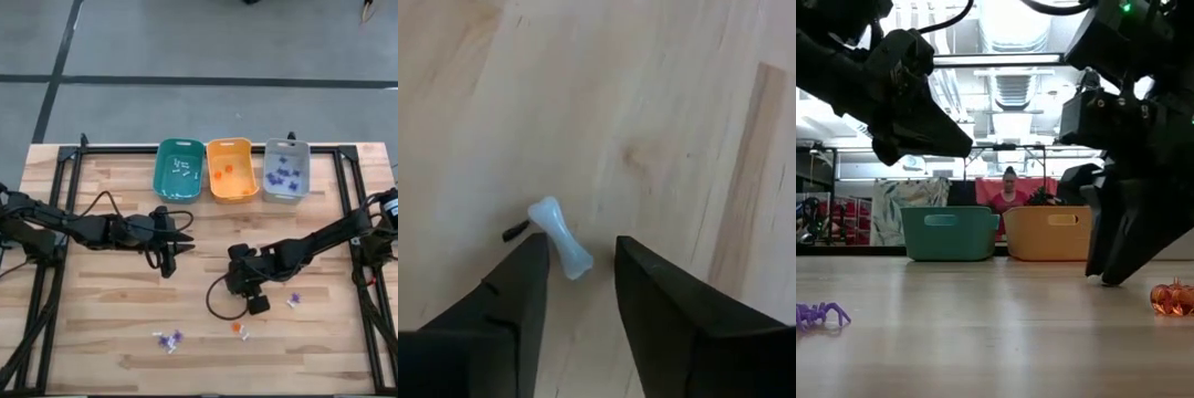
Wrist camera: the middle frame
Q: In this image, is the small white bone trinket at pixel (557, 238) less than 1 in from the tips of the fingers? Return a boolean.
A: true
